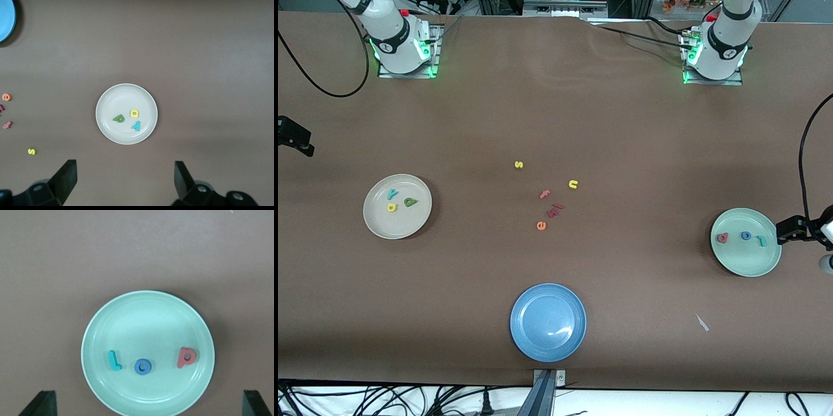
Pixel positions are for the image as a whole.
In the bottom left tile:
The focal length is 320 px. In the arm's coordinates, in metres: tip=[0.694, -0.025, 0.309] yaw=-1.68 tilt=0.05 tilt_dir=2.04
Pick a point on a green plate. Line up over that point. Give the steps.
Green plate: at (147, 319)
Spot straight below the gripper: (171, 298)
Error right in the image ≈ -0.037 m
Error up in the image ≈ -0.035 m
Image right, in the arm's axes = (cos(yaw), sin(yaw)) = (cos(-1.68), sin(-1.68)) = (-0.109, -0.994)
Image up, in the arm's axes = (-sin(yaw), cos(yaw)) = (0.994, -0.109)
Move = error right × image right + error up × image up = -0.037 × (-0.109, -0.994) + (-0.035) × (0.994, -0.109) = (-0.031, 0.041) m
New position = tip + move = (0.694, -0.025) + (-0.031, 0.041) = (0.663, 0.016) m
Distance to move = √((-0.031)² + 0.041²) = 0.051 m
Already lined up (within 0.02 m)? 0.051 ≥ 0.02, so no
